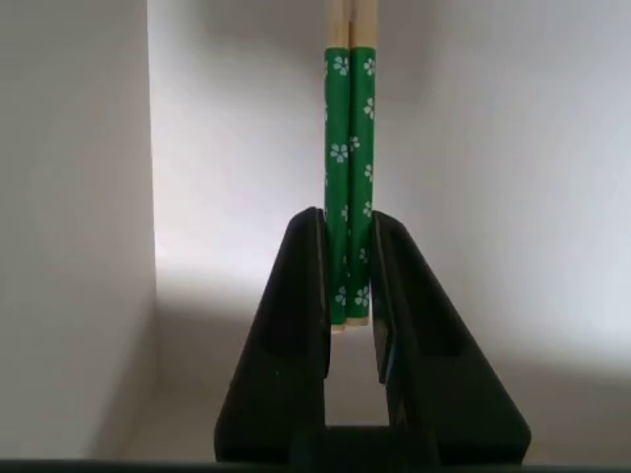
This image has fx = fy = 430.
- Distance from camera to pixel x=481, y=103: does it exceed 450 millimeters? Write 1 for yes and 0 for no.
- 0
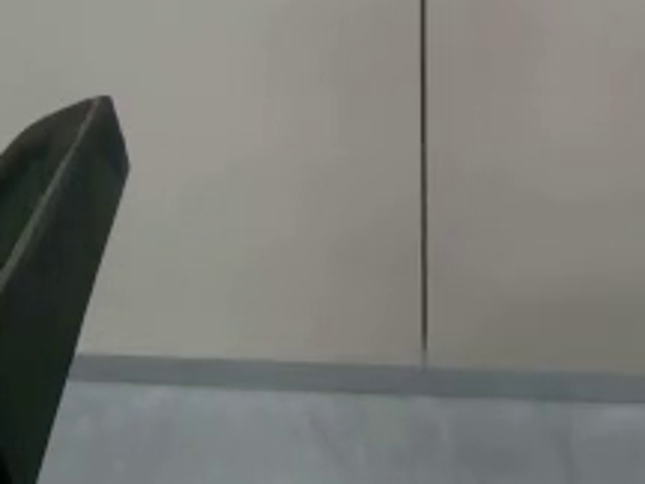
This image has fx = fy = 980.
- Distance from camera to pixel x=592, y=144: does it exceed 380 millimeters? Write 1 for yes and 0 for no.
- 1
